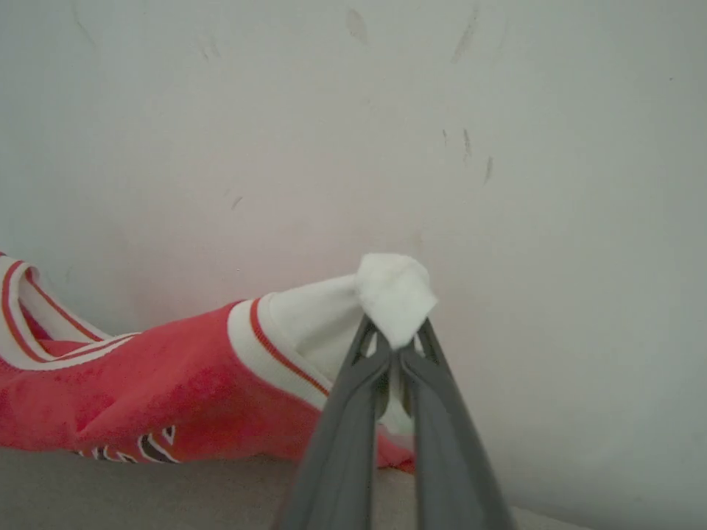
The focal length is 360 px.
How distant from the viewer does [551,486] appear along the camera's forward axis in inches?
13.60

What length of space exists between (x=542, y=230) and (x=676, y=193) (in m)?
0.078

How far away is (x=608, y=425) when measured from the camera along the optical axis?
287 mm

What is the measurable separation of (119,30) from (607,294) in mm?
376

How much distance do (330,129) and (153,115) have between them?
134 mm

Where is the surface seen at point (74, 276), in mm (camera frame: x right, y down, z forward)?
(-285, 12, 398)

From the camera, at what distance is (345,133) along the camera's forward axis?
23.8 centimetres

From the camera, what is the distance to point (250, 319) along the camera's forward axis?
0.123m

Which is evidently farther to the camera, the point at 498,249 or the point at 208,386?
the point at 498,249

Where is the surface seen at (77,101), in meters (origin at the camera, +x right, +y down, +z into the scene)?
(-0.207, -0.124, 0.289)

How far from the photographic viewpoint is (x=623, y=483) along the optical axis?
31.6 cm

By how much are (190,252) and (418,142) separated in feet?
0.721

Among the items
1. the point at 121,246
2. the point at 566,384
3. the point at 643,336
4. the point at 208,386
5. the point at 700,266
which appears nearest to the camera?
the point at 208,386

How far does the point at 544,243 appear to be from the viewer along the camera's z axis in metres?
0.231

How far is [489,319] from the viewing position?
0.273m

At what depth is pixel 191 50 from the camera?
0.243 meters

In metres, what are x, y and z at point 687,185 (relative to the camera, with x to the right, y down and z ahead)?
(0.194, -0.047, 0.188)

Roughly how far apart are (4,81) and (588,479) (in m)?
0.618

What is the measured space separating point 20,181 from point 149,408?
33.7cm

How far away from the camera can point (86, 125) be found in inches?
11.72

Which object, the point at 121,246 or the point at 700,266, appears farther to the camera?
the point at 121,246

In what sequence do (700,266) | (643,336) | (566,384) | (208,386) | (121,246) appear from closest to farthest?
1. (208,386)
2. (700,266)
3. (643,336)
4. (566,384)
5. (121,246)
